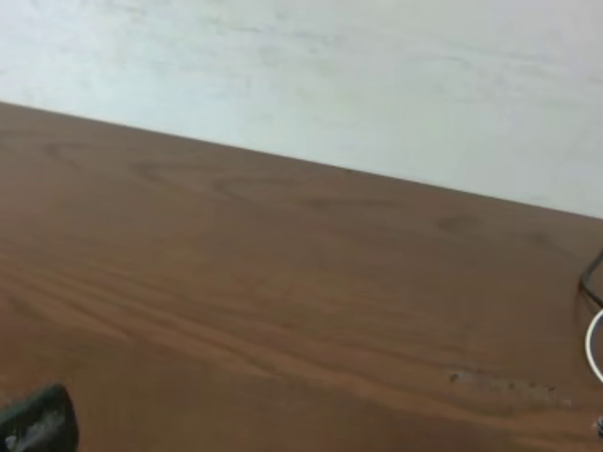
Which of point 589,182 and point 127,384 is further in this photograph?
point 589,182

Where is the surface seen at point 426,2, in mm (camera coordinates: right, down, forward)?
(126, -224, 532)

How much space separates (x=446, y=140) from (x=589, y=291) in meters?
0.228

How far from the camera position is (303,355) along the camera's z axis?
13.85 inches

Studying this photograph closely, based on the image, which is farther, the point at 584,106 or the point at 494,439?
the point at 584,106

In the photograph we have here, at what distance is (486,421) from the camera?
31.1cm

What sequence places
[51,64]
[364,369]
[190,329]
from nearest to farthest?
[364,369]
[190,329]
[51,64]

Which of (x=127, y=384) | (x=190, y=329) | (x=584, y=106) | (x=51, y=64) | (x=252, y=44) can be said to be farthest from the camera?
(x=51, y=64)

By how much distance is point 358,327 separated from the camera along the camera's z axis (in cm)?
37.9

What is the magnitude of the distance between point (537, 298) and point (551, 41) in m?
0.263

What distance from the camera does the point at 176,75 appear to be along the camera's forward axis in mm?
642

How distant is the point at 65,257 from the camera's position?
1.409 feet

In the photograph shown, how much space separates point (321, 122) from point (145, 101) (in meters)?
0.224

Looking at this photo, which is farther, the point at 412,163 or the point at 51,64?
the point at 51,64

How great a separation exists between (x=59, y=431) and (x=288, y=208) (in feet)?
1.452

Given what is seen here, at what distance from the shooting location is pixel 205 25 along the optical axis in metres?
0.606

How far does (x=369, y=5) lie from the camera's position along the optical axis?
0.548 meters

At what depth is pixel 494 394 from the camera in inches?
13.04

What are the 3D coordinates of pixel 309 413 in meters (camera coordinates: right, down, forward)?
(0.005, 0.112, 0.309)

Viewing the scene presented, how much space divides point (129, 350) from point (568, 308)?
1.109 feet

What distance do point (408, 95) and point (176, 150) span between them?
0.276m

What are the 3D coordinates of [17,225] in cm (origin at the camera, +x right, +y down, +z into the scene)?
(-24.5, 0.0, 46.8)

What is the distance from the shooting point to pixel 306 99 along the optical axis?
0.610 metres
